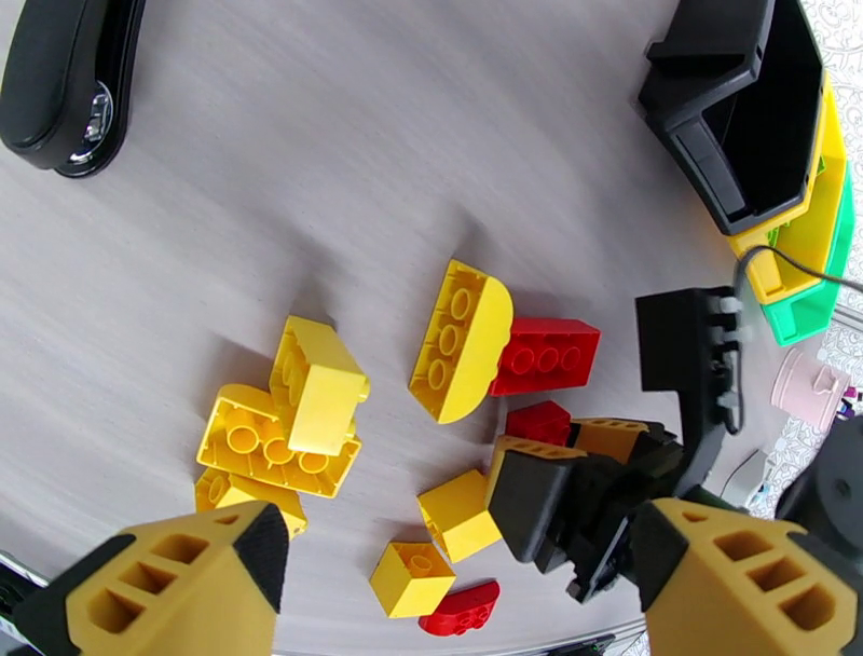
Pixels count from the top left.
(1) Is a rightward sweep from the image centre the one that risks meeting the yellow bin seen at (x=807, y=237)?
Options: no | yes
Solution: yes
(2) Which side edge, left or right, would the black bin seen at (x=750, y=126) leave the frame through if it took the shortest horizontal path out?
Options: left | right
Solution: right
